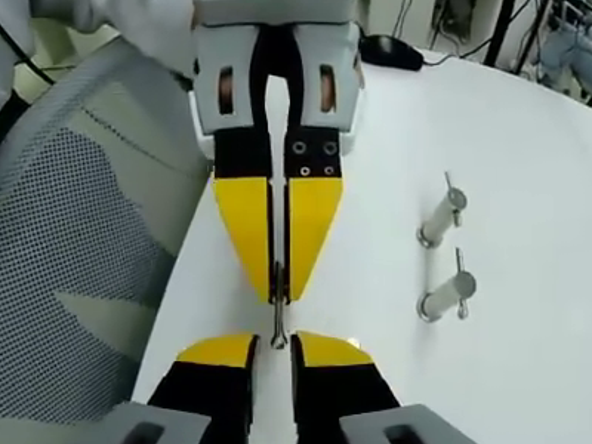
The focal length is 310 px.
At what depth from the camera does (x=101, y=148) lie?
0.231m

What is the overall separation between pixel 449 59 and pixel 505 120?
0.151 m

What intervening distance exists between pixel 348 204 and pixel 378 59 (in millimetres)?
255

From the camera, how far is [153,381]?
209 millimetres

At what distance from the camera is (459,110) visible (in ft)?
1.205

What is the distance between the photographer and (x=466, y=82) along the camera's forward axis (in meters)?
0.403

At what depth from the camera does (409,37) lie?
5.602 ft

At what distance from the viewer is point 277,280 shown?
0.117m

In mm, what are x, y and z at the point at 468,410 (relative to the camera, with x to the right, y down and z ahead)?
(147, 158, 196)

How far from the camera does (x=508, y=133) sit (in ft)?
1.144

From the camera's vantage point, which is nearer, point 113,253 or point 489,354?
point 489,354

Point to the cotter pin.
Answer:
[276, 317]

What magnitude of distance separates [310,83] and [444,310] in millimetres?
188

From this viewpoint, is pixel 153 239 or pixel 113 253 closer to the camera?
pixel 113 253

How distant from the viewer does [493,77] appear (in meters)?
0.416

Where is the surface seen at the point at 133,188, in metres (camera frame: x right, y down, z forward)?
(-0.157, -0.031, 0.275)

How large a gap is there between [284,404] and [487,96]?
477mm
